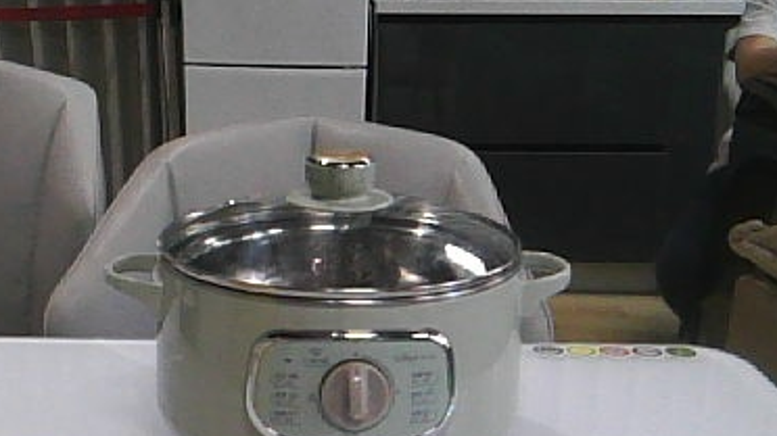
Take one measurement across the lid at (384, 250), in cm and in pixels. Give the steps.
Actual span ≈ 22.7 cm
Edge pixels: (161, 250), (519, 250)
Apparent span = 519 - 161 = 358 px
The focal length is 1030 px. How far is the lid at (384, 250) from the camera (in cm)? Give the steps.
Distance = focal length × actual span / apparent span = 1030 × 22.7 / 358 = 65.3 cm
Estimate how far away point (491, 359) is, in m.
0.622
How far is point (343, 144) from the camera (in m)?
1.057
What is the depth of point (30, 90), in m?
1.510
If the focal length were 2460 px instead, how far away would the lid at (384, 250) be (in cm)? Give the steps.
Distance = focal length × actual span / apparent span = 2460 × 22.7 / 358 = 156.0 cm
